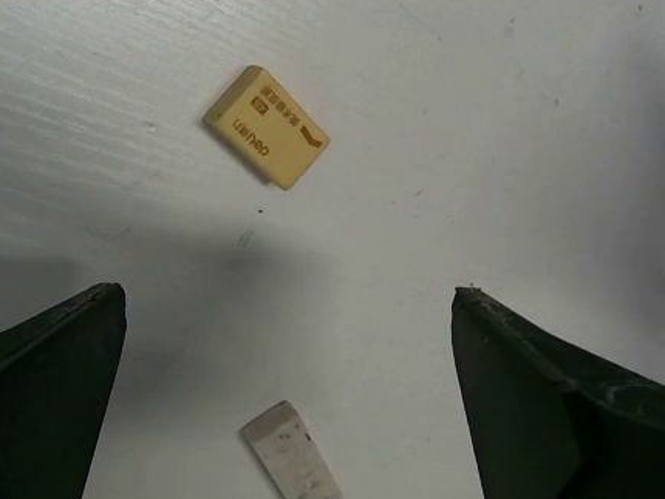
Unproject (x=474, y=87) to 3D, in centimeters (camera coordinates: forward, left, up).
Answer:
(22.4, -5.2, 6.0)

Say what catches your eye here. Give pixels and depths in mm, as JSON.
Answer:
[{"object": "grey-white eraser", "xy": [291, 459], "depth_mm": 232}, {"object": "tan eraser", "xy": [268, 128], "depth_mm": 178}]

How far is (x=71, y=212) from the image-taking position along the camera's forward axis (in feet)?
0.562

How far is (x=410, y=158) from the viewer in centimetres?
22.2

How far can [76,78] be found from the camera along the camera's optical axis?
15.9 centimetres

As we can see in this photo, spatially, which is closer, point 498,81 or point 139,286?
point 139,286

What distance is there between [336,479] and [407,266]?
10.0 cm

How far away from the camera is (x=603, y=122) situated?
0.869 feet

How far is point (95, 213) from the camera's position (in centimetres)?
17.4

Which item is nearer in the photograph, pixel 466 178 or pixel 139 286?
pixel 139 286

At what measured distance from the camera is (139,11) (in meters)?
0.161

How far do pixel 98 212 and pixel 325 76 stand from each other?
8.3 cm

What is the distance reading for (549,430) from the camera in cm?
9.0

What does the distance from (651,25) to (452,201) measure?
0.118 metres

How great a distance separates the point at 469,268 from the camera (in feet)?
0.844

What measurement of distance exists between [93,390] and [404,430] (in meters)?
0.176

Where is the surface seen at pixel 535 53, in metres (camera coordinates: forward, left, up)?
(0.232, -0.078, 0.075)
